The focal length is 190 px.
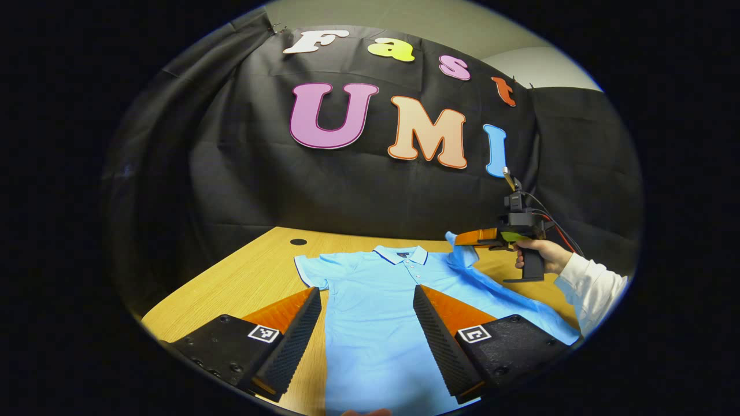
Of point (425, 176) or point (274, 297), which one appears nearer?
point (274, 297)

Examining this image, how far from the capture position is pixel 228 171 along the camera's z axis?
0.535m

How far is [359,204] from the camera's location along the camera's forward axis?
642 millimetres

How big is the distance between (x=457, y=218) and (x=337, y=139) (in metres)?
0.563

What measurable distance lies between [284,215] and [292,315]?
0.595 meters

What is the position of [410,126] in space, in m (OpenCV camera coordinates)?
(0.152, -0.366, 0.610)

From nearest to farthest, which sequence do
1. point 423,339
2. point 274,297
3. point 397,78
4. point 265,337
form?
point 265,337 < point 423,339 < point 274,297 < point 397,78

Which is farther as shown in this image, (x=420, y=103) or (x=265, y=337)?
(x=420, y=103)

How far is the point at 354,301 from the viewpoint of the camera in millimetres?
287

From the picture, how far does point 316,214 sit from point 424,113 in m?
0.600

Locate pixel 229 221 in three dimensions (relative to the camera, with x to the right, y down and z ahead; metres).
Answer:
(-0.542, 0.036, 0.562)

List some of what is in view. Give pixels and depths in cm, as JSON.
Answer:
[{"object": "light blue polo shirt", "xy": [370, 323], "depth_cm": 22.9}, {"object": "wooden table", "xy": [243, 271], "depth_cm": 30.8}]

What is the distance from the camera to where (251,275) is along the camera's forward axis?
304 millimetres

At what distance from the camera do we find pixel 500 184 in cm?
66.5

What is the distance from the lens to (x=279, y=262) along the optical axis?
1.273 ft

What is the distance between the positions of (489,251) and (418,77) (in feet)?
2.814

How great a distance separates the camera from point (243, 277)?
11.38 inches

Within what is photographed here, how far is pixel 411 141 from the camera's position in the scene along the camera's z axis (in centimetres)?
62.0
